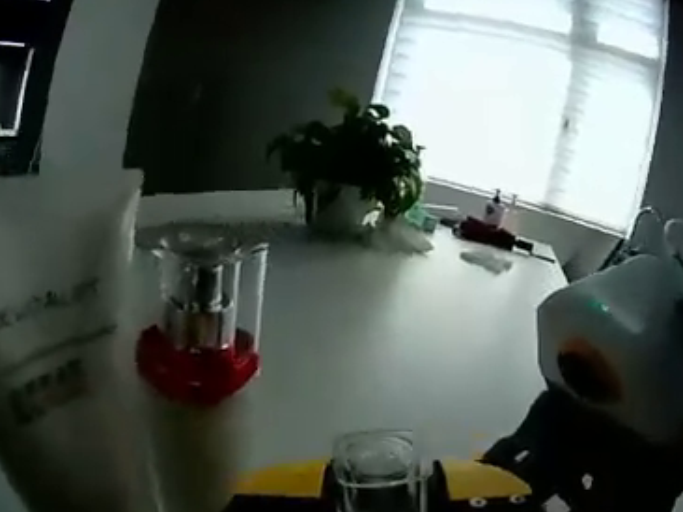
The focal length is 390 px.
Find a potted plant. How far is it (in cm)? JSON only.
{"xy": [355, 167], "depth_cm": 88.2}
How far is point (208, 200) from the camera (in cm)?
105.1
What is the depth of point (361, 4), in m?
2.162
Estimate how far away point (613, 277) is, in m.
0.123
